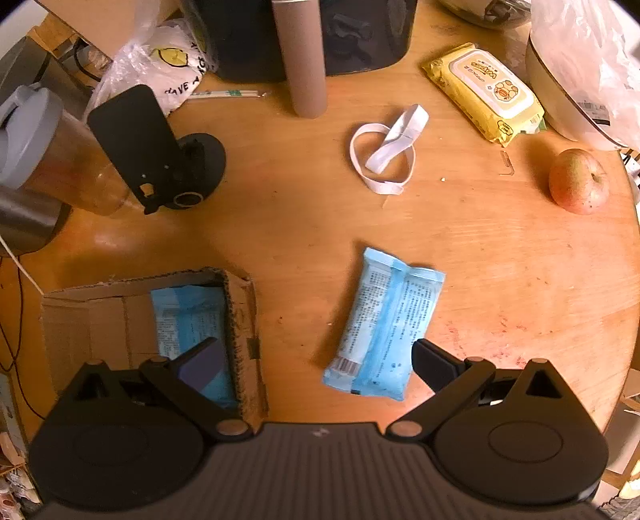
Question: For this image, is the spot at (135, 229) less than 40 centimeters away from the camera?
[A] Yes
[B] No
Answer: A

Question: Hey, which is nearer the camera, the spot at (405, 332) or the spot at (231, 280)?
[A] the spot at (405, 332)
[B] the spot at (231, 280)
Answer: B

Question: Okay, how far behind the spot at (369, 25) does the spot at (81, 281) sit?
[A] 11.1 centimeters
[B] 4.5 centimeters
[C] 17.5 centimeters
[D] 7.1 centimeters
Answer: D

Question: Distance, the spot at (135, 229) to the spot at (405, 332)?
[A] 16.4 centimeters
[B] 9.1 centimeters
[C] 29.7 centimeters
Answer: C

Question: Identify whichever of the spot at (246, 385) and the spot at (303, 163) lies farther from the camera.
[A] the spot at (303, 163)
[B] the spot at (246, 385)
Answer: A

